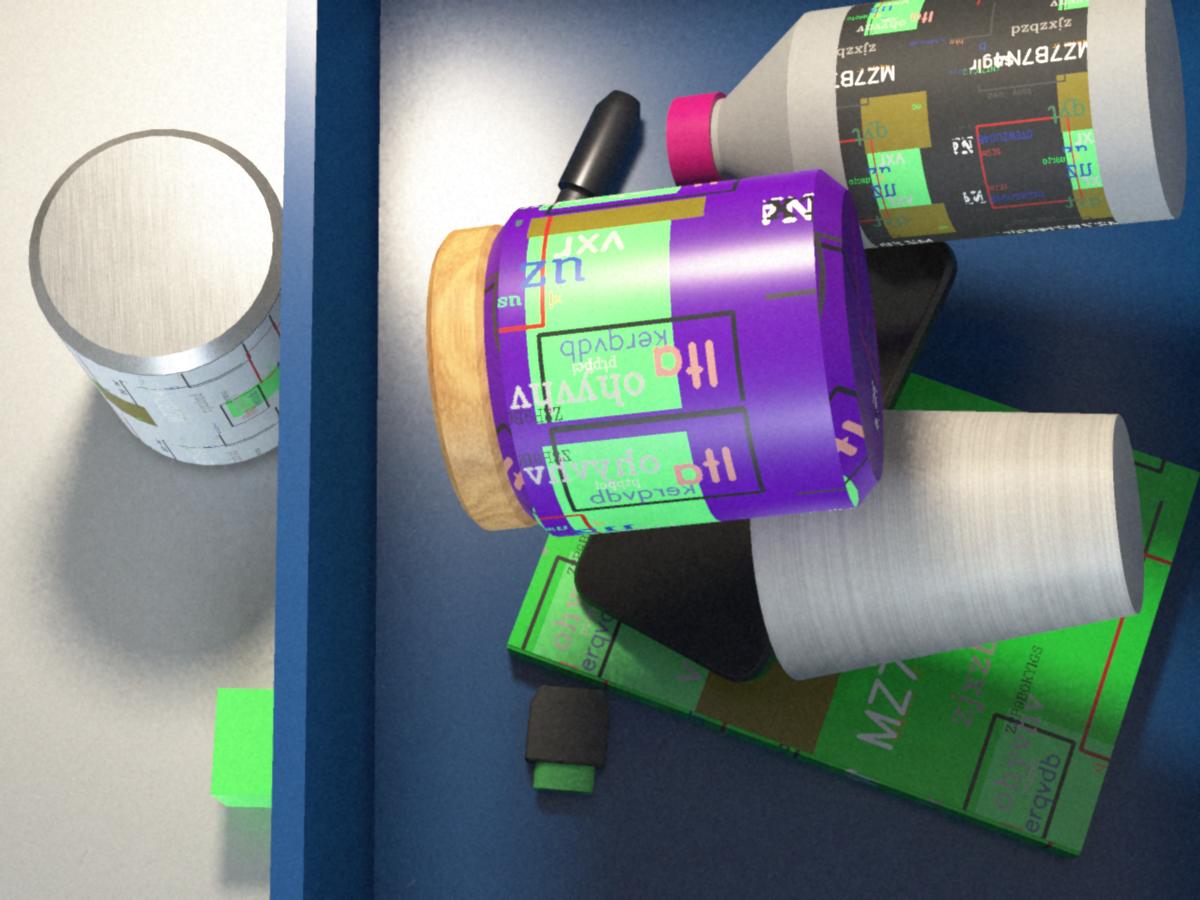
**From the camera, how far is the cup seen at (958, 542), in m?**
about 0.623 m

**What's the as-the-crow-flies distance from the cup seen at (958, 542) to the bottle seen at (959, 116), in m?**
about 0.114 m

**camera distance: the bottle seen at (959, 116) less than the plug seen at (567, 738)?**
yes

